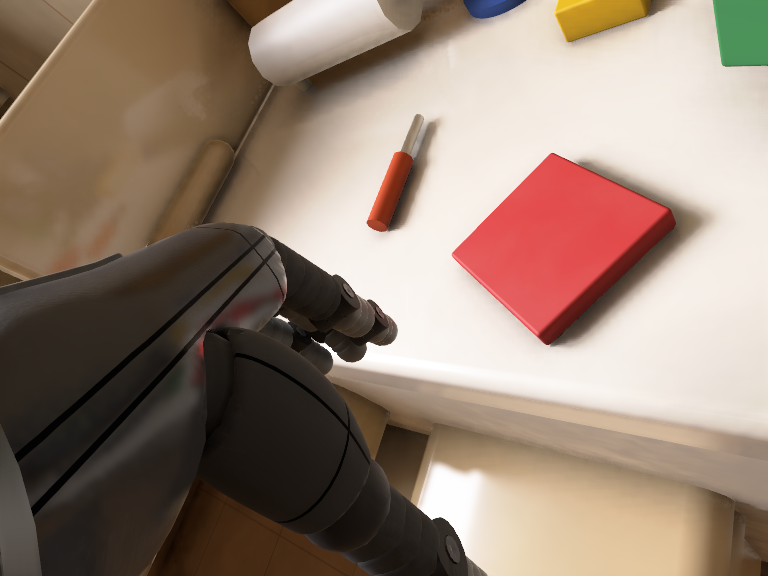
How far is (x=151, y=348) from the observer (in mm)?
64

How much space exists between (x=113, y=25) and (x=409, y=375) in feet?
1.60

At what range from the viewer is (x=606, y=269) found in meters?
0.22

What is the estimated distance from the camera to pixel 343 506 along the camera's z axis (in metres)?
0.09

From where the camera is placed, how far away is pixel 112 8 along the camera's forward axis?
503 mm

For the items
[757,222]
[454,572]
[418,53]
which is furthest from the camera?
[418,53]

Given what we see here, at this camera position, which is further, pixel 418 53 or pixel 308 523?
pixel 418 53

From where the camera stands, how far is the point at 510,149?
0.31 meters

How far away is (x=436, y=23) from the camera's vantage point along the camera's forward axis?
455mm

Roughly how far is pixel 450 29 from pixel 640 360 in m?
0.35

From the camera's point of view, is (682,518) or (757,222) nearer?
(757,222)

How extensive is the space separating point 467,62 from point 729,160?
22.8 cm

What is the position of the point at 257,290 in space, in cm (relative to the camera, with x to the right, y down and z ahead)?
(-2.5, 0.0, 9.7)

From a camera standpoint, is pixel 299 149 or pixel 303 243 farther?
pixel 299 149

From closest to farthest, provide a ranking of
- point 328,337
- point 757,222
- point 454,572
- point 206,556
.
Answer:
point 454,572 < point 328,337 < point 757,222 < point 206,556

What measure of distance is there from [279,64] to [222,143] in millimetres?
125

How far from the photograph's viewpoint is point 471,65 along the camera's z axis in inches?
15.17

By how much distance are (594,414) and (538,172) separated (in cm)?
13.1

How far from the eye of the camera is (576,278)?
224 millimetres

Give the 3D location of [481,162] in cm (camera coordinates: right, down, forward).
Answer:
(6.4, -8.3, 32.3)

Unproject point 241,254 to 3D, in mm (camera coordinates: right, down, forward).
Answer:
(-29, -7, 99)

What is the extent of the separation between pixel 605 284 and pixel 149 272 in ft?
0.66

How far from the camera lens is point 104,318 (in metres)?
0.06
